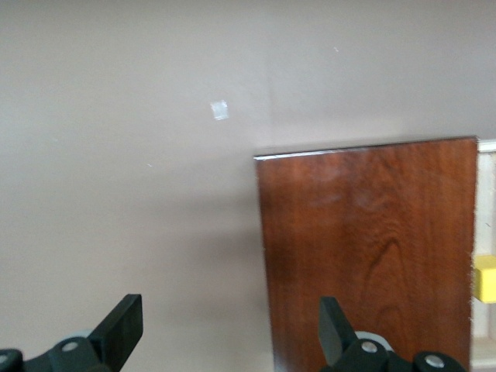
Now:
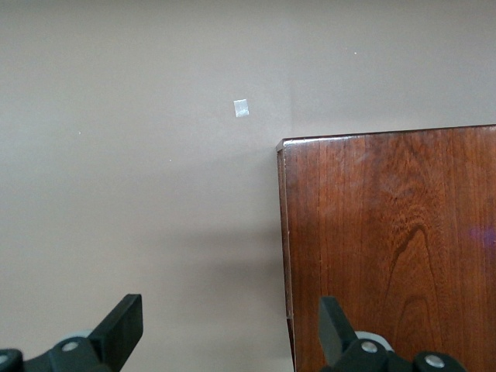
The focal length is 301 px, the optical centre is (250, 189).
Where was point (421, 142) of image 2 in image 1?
[396, 157]
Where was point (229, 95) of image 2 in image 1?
[207, 97]
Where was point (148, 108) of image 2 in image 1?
[124, 113]
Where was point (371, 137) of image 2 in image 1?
[344, 152]
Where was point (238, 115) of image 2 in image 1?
[217, 117]
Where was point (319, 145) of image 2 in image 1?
[291, 162]
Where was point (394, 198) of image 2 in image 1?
[369, 213]
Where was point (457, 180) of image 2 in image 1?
[431, 193]
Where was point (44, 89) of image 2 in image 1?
[14, 95]
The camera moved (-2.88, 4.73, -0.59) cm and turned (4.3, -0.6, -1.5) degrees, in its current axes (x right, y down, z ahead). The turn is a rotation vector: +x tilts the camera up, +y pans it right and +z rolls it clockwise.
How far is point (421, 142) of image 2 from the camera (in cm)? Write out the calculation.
In image 1: (396, 157)
Lens distortion: small
Without the rotation = (396, 157) rotated by (-4.3, 0.6, 1.5) degrees = (400, 183)
Parallax in y = 183 - 142 = 41 px
Pixels from centre = 183 - 189 = -6 px
Depth = (focal length · move down - pixels from centre · move ahead) / parallax = (301 · 4.73 - (-6) · (-0.59)) / 41 = (1423.73 - 3.54) / 41 = 1420.19 / 41 = 34.6 cm
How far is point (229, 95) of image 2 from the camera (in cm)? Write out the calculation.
In image 1: (207, 97)
Lens distortion: small
Without the rotation = (207, 97) rotated by (-4.3, 0.6, 1.5) degrees = (213, 120)
Parallax in y = 120 - 95 = 25 px
Pixels from centre = 120 - 189 = -69 px
Depth = (focal length · move down - pixels from centre · move ahead) / parallax = (301 · 4.73 - (-69) · (-0.59)) / 25 = (1423.73 - 40.71) / 25 = 1383.02 / 25 = 55.3 cm
